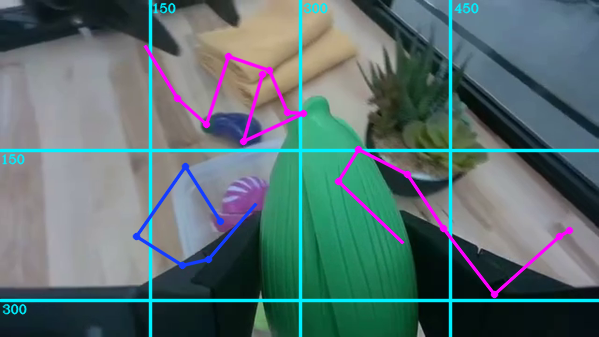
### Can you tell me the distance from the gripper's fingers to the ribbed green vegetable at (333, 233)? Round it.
3 cm

